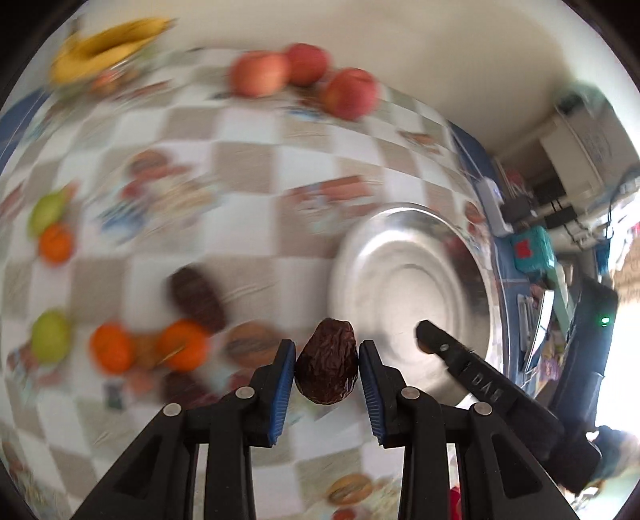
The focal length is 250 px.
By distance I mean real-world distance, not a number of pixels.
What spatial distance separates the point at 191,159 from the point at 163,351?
0.172 metres

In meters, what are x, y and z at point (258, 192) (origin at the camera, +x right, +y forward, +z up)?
(-0.060, 0.209, 0.082)

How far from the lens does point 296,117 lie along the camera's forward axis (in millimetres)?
245

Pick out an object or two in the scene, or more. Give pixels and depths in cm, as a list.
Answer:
- steel bowl (412,280): 26.0 cm
- dark wrinkled date (327,362): 10.5 cm

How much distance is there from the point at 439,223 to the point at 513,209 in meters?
0.224

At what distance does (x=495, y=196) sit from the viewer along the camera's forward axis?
365 mm

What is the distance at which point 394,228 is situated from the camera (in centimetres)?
24.8

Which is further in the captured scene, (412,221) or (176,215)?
(412,221)

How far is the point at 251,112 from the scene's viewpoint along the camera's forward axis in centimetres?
22.3

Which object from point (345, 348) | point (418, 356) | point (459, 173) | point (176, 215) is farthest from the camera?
point (459, 173)

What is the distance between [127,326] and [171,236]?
8.3cm

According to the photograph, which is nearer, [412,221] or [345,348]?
[345,348]

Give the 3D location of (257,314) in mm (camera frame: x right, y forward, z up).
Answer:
(-53, 190, -26)

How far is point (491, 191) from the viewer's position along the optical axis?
0.363 metres

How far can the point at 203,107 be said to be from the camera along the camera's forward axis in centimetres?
20.1

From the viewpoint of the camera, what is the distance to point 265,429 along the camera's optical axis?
0.204 ft

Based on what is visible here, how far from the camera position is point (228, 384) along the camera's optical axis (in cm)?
16.7

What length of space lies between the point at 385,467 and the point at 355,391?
10.0cm
